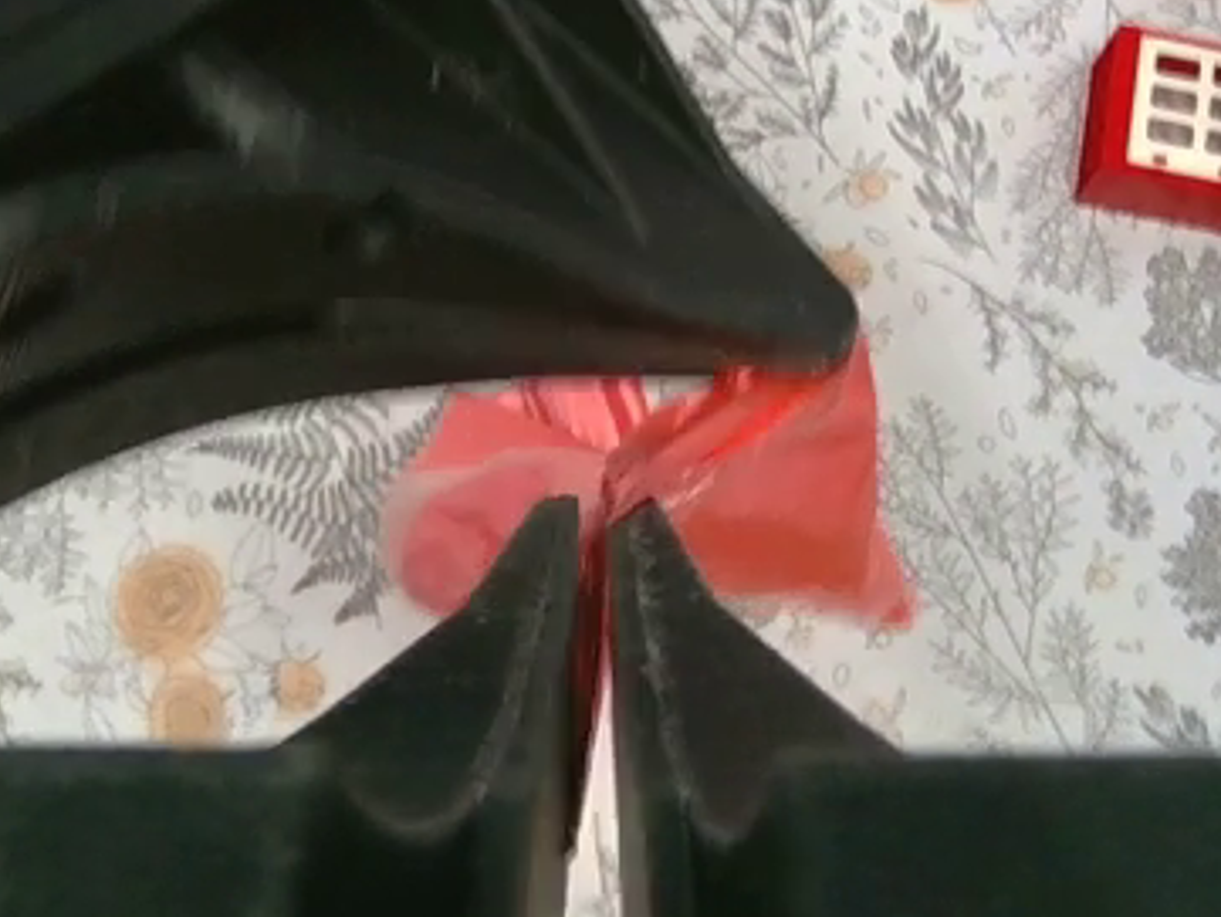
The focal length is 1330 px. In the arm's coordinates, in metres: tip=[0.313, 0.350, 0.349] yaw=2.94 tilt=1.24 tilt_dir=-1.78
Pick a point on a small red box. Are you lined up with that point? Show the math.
Small red box: at (1219, 137)
Going straight down, the gripper lands at: (608, 751)
Gap right in the image: about 0.227 m
Gap up in the image: about 0.215 m
Image right, in the arm's axes = (cos(yaw), sin(yaw)) = (cos(2.94), sin(2.94)) = (-0.980, 0.200)
Image up, in the arm's axes = (-sin(yaw), cos(yaw)) = (-0.200, -0.980)
Move = gap right * image right + gap up * image up = 0.227 * (-0.980, 0.200) + 0.215 * (-0.200, -0.980) = (-0.265, -0.165) m
Goal = tip + move = (0.313, 0.350) + (-0.265, -0.165) = (0.048, 0.185) m
Distance to move = sqrt((-0.265)^2 + (-0.165)^2) = 0.312 m
Lined up (within 0.02 m)? 0.312 >= 0.02, so no
